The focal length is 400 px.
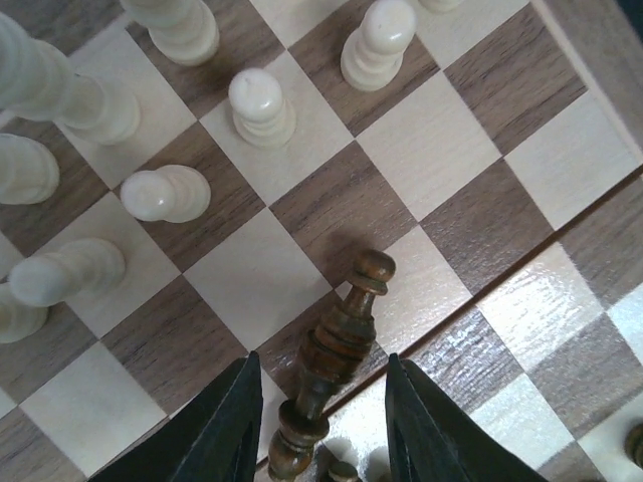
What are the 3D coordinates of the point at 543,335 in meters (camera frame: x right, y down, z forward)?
(0.067, 0.028, 0.118)

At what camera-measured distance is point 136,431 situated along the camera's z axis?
4.50 inches

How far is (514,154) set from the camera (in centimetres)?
11.1

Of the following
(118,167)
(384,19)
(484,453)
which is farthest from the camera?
(118,167)

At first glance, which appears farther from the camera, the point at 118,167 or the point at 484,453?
the point at 118,167

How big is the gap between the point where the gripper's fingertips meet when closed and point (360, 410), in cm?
2.9

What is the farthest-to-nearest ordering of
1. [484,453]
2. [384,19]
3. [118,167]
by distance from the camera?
[118,167], [384,19], [484,453]

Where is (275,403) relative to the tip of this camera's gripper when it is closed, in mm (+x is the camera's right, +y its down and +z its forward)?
(-15, 14, 20)

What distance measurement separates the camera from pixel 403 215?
4.39 inches

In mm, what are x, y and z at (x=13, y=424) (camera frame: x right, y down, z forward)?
(-89, 52, 112)

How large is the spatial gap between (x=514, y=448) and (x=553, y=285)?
5.3 cm

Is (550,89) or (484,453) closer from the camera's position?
(484,453)

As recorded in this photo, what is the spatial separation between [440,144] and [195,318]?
85 mm

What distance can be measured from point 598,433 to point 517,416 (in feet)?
0.092

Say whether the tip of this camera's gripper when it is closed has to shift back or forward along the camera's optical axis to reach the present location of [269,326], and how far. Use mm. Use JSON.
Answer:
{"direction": "forward", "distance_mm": 17}

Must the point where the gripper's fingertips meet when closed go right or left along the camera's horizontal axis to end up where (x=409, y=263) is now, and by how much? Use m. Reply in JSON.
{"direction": "right", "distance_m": 0.024}

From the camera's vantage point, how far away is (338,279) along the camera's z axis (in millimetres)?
113

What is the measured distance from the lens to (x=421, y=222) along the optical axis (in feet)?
0.367

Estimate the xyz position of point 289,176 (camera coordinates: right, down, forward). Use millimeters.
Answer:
(-9, -19, 109)

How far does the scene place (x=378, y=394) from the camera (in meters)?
0.117

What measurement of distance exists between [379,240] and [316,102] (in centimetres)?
4.2

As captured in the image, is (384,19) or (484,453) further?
(384,19)

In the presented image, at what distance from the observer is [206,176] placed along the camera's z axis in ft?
0.353

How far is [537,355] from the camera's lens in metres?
0.119

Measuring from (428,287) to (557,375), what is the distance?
0.166ft

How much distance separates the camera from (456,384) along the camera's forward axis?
118 millimetres

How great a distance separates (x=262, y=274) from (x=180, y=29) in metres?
0.064
